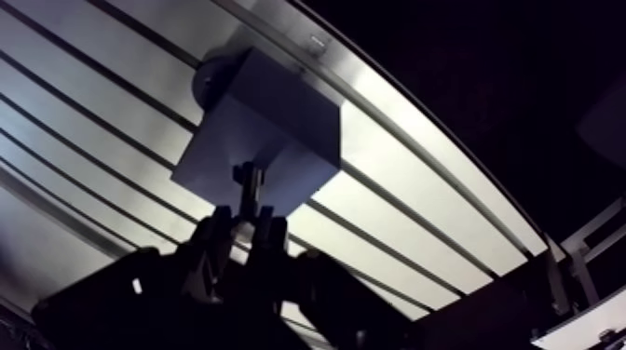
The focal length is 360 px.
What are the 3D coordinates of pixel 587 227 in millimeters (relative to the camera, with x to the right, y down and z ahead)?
(1595, 246, 1581)

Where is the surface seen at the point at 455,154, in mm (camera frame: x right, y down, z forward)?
(115, -24, 264)

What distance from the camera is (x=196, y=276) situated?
12.1 centimetres

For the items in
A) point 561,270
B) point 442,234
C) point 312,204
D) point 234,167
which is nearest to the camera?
point 234,167

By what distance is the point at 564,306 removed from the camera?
1.156 meters

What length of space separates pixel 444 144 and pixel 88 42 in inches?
11.23

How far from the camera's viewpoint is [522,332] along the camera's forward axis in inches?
64.48

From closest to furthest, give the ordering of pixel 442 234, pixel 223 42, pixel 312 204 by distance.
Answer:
1. pixel 223 42
2. pixel 312 204
3. pixel 442 234

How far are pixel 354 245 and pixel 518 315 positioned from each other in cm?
192.8

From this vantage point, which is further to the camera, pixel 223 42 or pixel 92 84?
pixel 92 84

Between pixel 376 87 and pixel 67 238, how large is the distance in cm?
39.9

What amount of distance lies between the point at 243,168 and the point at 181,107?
0.316ft

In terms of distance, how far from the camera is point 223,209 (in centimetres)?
16.9

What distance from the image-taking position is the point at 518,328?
1676mm

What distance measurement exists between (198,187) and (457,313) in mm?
2449

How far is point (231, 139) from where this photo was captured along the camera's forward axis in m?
0.186

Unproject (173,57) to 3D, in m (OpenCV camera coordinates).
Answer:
(-0.096, -0.090, 0.228)

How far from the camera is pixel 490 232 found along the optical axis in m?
0.322

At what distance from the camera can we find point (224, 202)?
0.216 meters

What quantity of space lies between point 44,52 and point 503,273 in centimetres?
51.5

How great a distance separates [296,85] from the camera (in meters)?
0.223

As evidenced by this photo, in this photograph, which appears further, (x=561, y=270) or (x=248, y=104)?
(x=561, y=270)
